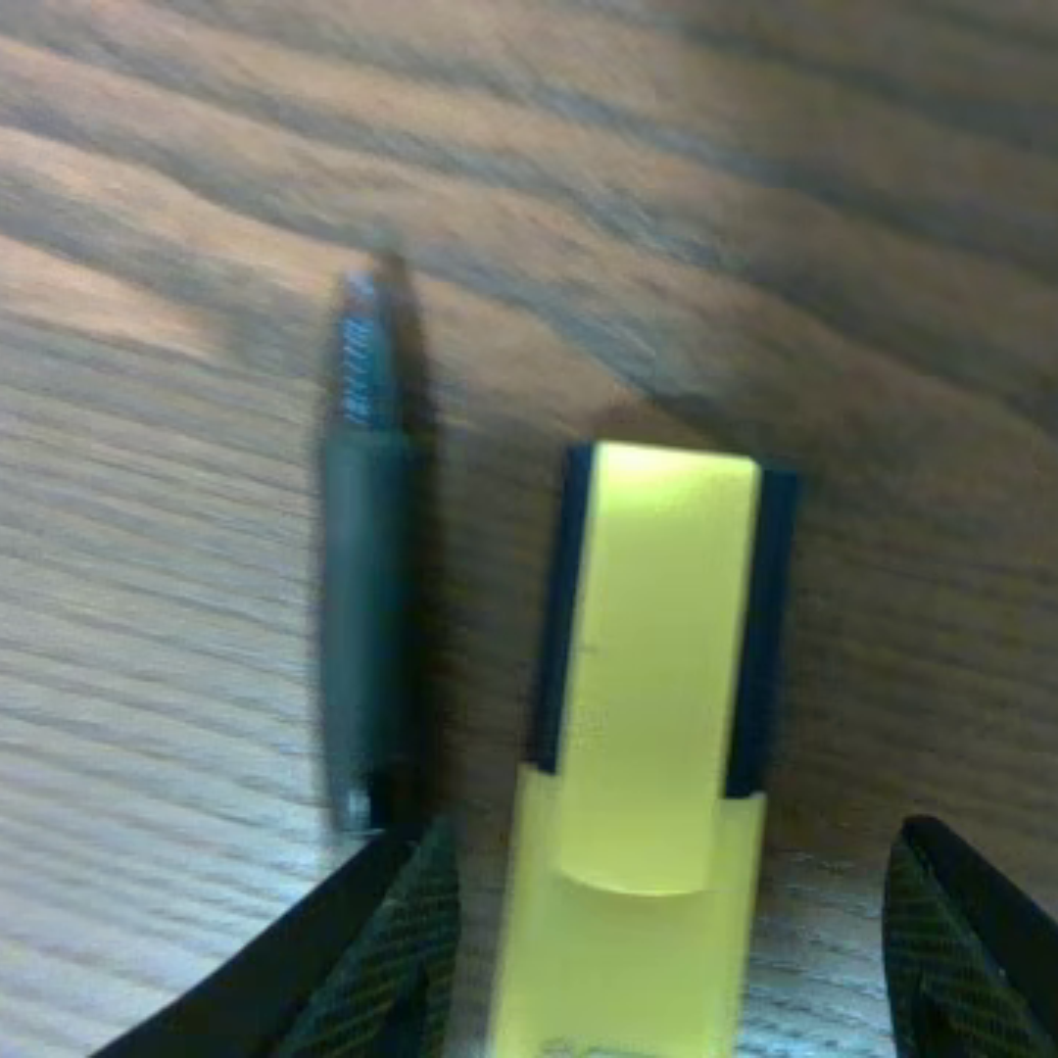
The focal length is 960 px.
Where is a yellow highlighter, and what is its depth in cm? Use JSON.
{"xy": [639, 821], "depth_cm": 9.0}
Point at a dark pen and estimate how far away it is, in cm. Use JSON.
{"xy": [371, 715], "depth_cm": 9.8}
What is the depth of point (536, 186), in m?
0.107
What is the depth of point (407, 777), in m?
0.101
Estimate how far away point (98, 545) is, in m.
0.109
